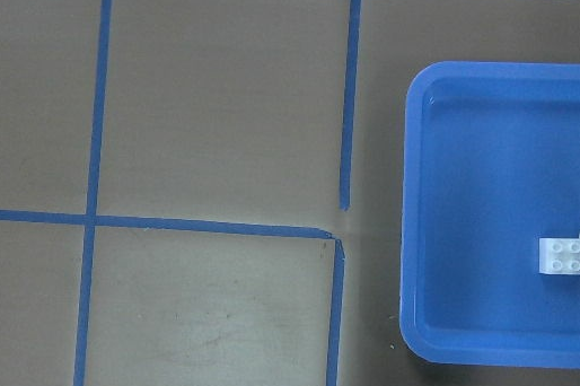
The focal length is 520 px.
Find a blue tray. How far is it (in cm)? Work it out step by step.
Position in the image: (524, 154)
Endpoints: (547, 366), (554, 65)
Apparent span = √((554 - 547)² + (366 - 65)²) = 301 px
Physical span ≈ 26.3 cm
Depth = focal length × physical span / apparent span = 520 × 26.3 / 301 = 45.4 cm
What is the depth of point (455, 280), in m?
0.489
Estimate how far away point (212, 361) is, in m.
0.497
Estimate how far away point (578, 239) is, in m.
0.466
